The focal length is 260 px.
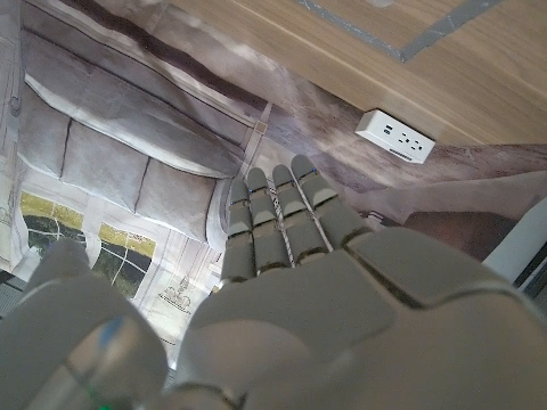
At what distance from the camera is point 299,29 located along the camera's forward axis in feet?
1.26

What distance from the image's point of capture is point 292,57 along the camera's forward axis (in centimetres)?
50.3

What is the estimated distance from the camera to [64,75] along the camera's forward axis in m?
0.52

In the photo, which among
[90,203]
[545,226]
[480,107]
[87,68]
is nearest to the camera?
[480,107]

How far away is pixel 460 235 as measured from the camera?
0.59 m

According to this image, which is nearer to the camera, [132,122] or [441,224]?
[132,122]

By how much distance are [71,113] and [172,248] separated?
0.37 meters

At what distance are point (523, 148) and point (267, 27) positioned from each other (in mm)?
527

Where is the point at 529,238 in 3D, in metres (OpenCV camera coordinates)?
(1.208, 0.150, 1.346)

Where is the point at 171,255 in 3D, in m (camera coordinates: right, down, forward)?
(-0.280, 0.128, 0.669)

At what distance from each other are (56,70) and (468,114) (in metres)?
0.77

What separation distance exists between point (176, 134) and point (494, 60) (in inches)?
20.85

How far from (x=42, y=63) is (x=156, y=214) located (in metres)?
0.39

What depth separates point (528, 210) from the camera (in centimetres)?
55.6

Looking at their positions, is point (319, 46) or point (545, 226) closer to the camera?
point (319, 46)

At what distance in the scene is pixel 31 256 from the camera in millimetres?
667

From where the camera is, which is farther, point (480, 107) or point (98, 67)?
point (98, 67)

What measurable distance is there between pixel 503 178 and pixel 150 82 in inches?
30.12

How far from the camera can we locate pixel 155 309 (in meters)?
0.71

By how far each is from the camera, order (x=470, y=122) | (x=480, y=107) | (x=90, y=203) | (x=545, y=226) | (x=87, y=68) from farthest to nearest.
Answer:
(x=545, y=226), (x=90, y=203), (x=87, y=68), (x=470, y=122), (x=480, y=107)

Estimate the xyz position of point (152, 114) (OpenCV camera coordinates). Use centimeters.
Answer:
(-27.6, -18.8, 55.5)

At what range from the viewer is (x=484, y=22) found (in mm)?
230

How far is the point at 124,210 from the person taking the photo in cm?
60.6
